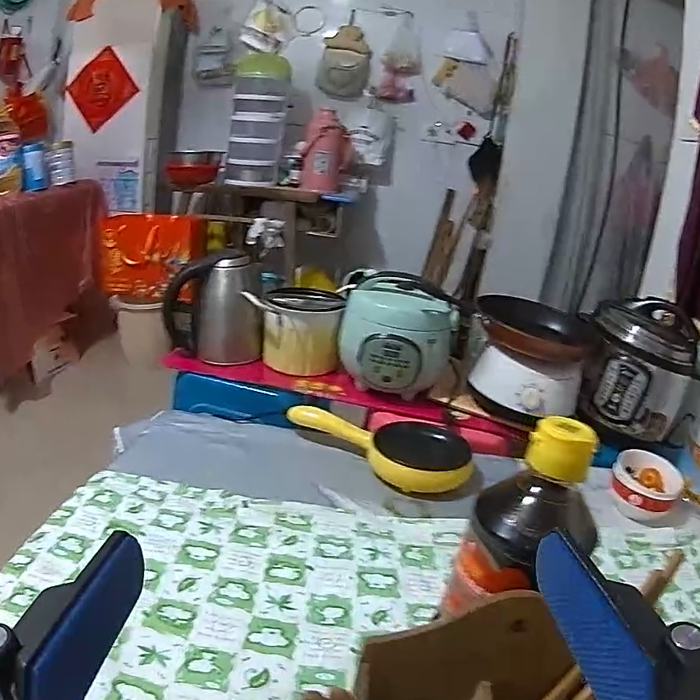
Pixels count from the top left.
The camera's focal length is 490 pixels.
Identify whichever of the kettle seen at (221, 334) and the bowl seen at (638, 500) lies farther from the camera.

kettle

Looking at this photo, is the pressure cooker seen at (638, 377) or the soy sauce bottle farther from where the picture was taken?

pressure cooker

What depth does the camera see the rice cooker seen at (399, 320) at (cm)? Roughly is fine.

87

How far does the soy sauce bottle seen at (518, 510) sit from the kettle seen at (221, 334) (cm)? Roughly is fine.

83

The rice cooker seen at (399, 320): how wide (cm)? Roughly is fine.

21

